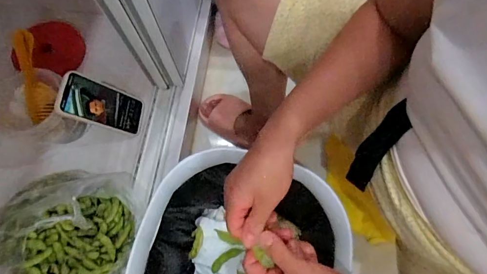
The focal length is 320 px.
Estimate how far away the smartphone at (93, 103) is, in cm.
59.2
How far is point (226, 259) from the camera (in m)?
0.532
